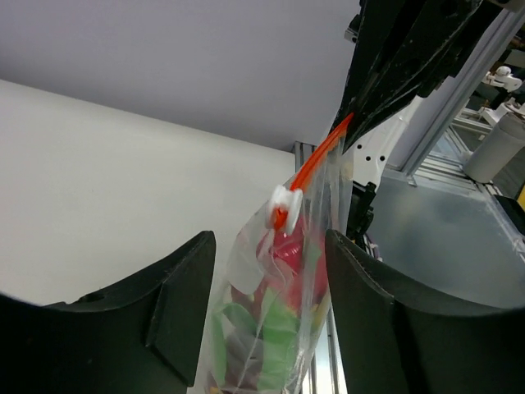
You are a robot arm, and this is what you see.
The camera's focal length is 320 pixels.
(1) What forward distance along the gripper's axis separates the fingertips from the orange zip strip located at (312, 164)?
A) 3.6 cm B) 0.8 cm C) 0.3 cm D) 1.7 cm
Solution: A)
(2) to reach the orange zip strip located at (312, 164) do the jaws go right?
A) No B) Yes
Solution: B)
